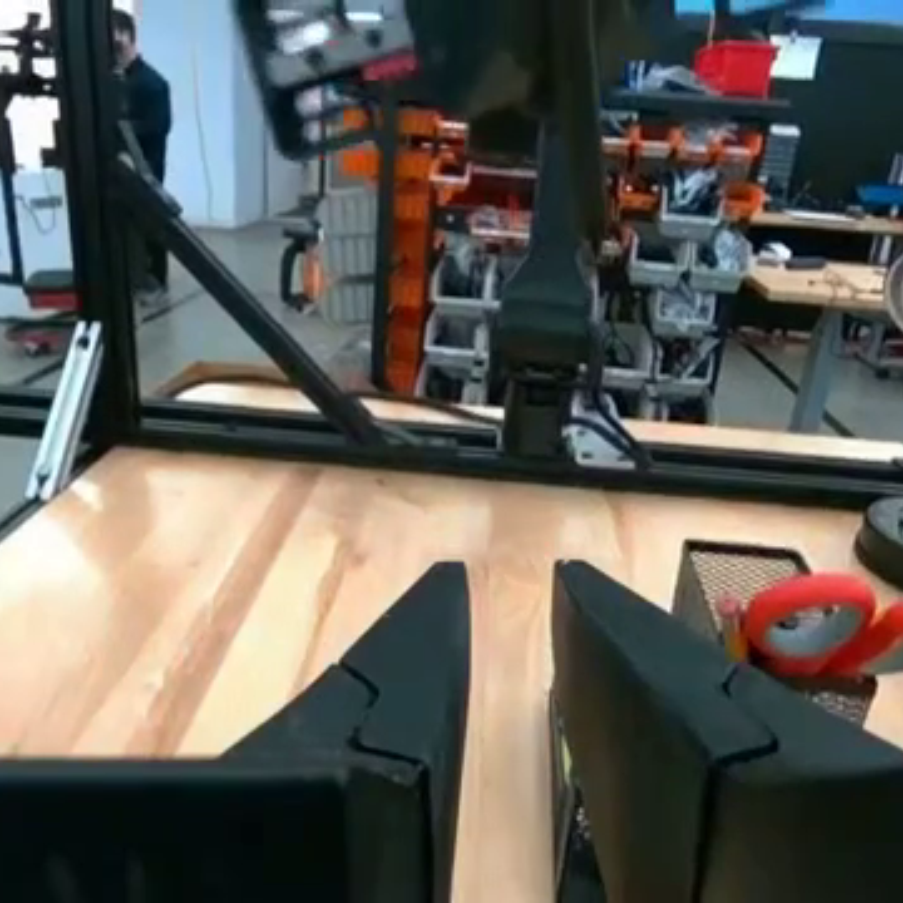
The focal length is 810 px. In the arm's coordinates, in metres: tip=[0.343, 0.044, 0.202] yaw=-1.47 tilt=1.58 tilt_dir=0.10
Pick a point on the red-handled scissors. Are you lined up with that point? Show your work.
Red-handled scissors: pixel (816, 625)
Spot straight below the gripper: below the picture
Gap right in the picture ≈ 0.119 m
Gap up in the picture ≈ 0.132 m
Picture right, in the arm's axes = (cos(yaw), sin(yaw)) = (cos(-1.47), sin(-1.47)) = (0.101, -0.995)
Picture up, in the arm's axes = (-sin(yaw), cos(yaw)) = (0.995, 0.101)
Move = gap right × picture right + gap up × picture up = 0.119 × (0.101, -0.995) + 0.132 × (0.995, 0.101) = (0.143, -0.105) m
Target = tip + move = (0.343, 0.044) + (0.143, -0.105) = (0.486, -0.061) m
Distance to move = √(0.143² + (-0.105)²) = 0.177 m
Lined up (within 0.02 m)? 0.177 ≥ 0.02, so no
